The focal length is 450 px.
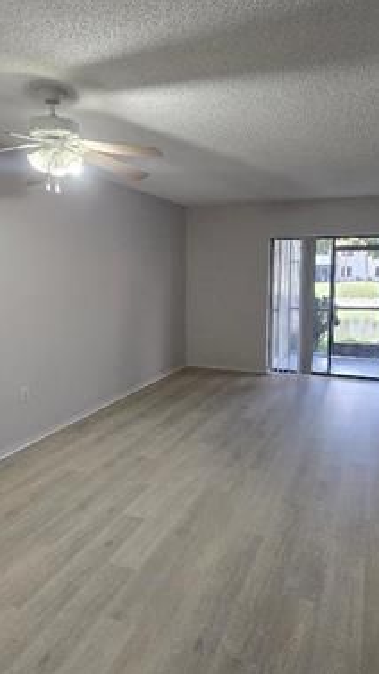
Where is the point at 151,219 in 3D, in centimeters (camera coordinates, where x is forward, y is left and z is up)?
(539, 45, 143)

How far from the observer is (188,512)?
8.85ft

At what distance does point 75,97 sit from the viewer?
2.46m

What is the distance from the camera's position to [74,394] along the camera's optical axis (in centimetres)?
429

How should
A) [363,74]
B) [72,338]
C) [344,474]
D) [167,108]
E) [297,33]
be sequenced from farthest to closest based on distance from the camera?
[72,338] → [344,474] → [167,108] → [363,74] → [297,33]

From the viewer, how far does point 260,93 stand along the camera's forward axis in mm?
2336

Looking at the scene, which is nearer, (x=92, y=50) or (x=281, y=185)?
(x=92, y=50)

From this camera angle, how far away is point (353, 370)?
6.15 meters

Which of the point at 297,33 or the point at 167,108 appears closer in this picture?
the point at 297,33

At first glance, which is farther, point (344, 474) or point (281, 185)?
point (281, 185)

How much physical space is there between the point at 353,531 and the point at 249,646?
101 centimetres

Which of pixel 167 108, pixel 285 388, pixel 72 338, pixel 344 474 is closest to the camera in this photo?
pixel 167 108

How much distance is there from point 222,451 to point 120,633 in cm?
186

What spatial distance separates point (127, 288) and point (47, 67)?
3.02 metres

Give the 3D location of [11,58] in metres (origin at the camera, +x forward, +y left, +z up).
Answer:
(2.01, 0.79, 1.24)

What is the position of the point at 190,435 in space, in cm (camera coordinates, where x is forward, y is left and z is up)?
(395, -2, -86)

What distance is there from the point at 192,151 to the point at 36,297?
5.66ft

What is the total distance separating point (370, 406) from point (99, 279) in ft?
10.3

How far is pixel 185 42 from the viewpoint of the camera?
183cm

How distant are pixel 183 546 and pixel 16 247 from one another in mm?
2482

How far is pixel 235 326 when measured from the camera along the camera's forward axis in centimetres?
627

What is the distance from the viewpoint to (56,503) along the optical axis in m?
2.82

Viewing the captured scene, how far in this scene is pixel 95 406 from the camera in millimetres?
4622
